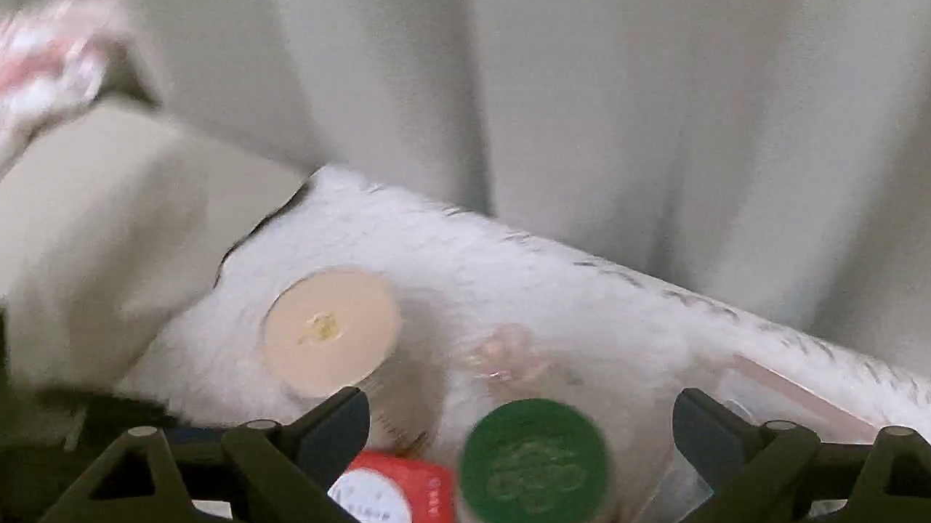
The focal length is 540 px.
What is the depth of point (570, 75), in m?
0.314
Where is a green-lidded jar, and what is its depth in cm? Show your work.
Location: (533, 466)
Edges: (459, 472), (613, 472)
Size in the image = 613 - 459 = 154 px
Physical size ≈ 6.4 cm
Distance = focal length × physical size / size in the image = 540 × 6.4 / 154 = 22.4 cm
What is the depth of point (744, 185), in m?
0.305
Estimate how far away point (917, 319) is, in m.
0.289
